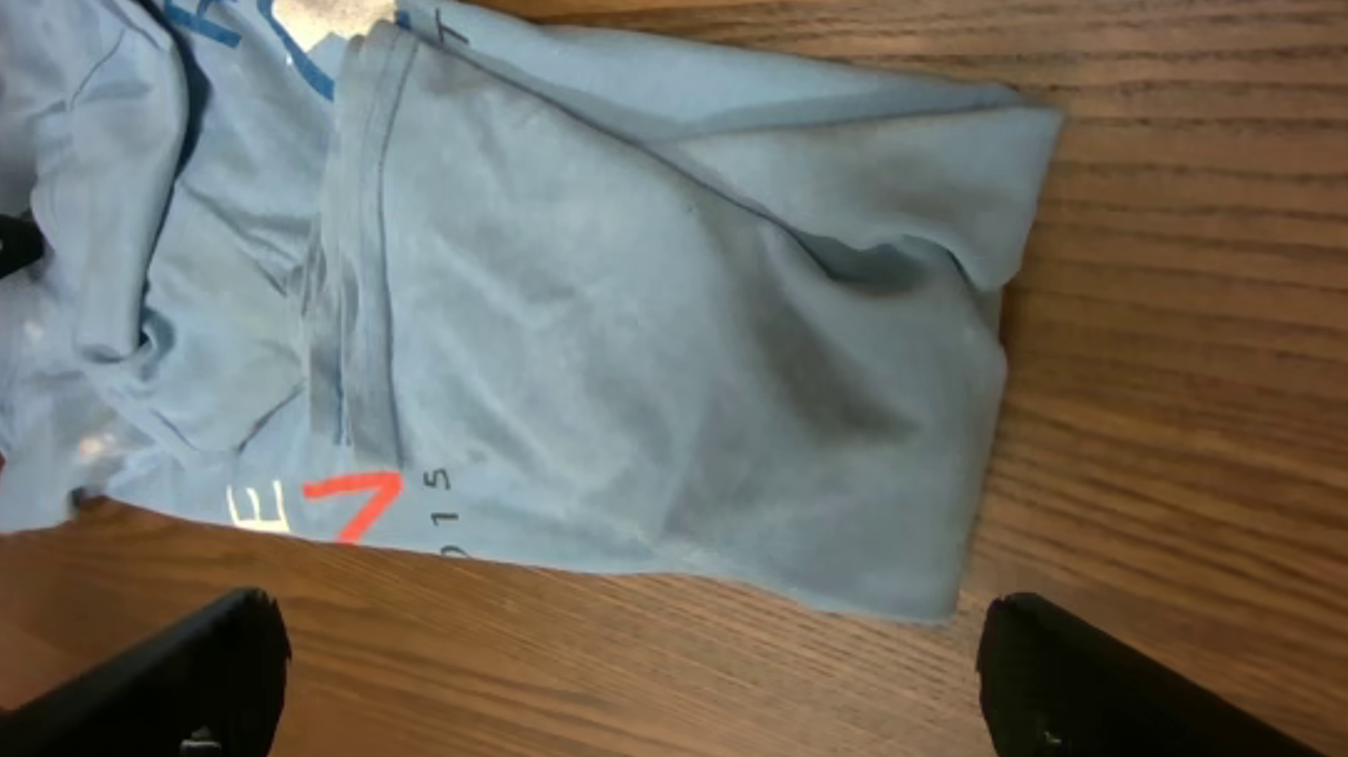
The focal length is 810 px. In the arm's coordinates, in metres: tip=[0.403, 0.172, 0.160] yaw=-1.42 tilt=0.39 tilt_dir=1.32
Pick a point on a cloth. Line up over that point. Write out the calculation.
Cloth: pixel (507, 290)
Spot straight below the gripper: (819, 331)
Offset right in the picture ≈ -0.093 m
Offset up in the picture ≈ 0.005 m
Picture right, in the arm's axes = (cos(yaw), sin(yaw)) = (cos(-1.42), sin(-1.42)) = (0.150, -0.989)
Picture up, in the arm's axes = (-sin(yaw), cos(yaw)) = (0.989, 0.150)
Move = offset right × picture right + offset up × picture up = -0.093 × (0.150, -0.989) + 0.005 × (0.989, 0.150) = (-0.009, 0.093) m
Target = tip + move = (0.403, 0.172) + (-0.009, 0.093) = (0.394, 0.265) m
Distance to move = √((-0.009)² + 0.093²) = 0.093 m
Lined up before moving (within 0.02 m)? 0.093 ≥ 0.02, so no
